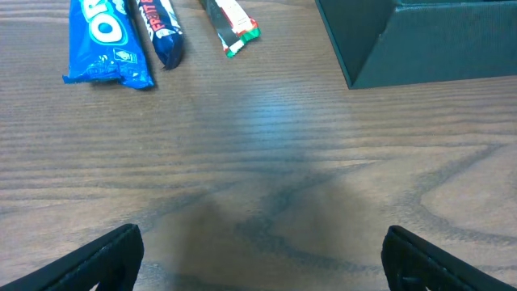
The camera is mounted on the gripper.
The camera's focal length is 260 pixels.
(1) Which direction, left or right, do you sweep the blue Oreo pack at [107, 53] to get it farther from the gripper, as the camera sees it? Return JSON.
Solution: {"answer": "left"}
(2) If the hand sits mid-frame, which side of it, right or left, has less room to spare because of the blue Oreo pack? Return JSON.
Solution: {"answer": "left"}
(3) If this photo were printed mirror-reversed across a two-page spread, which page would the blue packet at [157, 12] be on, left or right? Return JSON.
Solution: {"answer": "right"}
